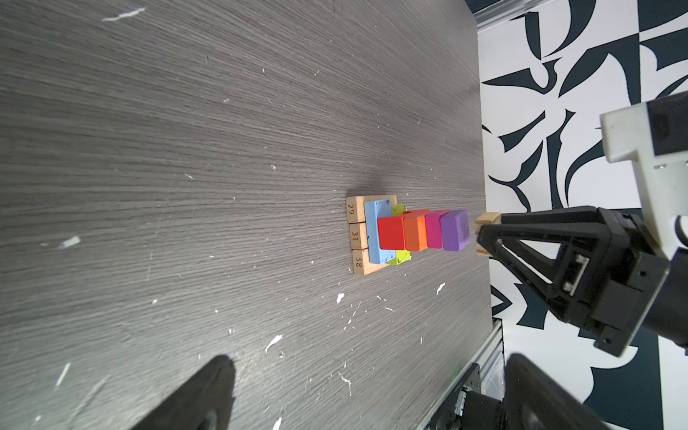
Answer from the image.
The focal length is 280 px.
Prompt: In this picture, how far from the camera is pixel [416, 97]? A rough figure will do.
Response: 410 millimeters

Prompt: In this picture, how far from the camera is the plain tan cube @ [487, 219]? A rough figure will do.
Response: 226 millimeters

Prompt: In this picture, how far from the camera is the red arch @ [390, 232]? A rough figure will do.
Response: 267 millimeters

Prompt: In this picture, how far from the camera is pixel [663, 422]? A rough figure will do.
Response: 512 millimeters

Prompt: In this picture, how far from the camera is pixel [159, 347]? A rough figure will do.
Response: 169 millimeters

